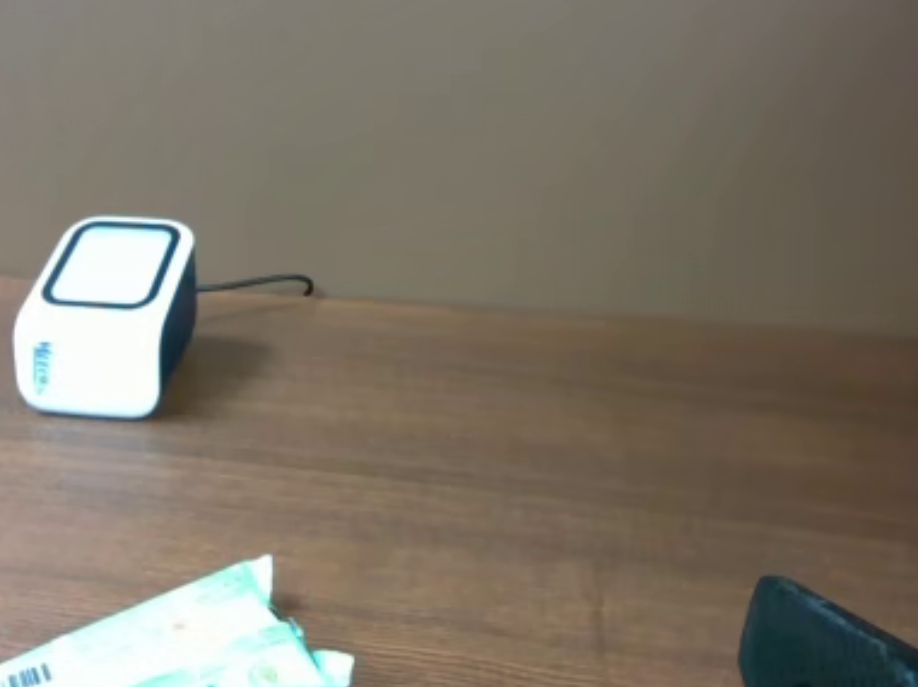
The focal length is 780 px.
1. Can you tell if your hand is to the right of the wipes packet at (x=189, y=673)?
yes
2. In the frame, which way do you look from the white barcode scanner at (x=109, y=312) to find the wipes packet at (x=189, y=673): down or up?
down
3. which way should the white barcode scanner at (x=109, y=312) move sideways to be horizontally centered in the image? one word please.
right
4. quick depth q: does the white barcode scanner at (x=109, y=312) need to go farther from the cam or closer to the cam to get to the wipes packet at (x=189, y=673)?
closer
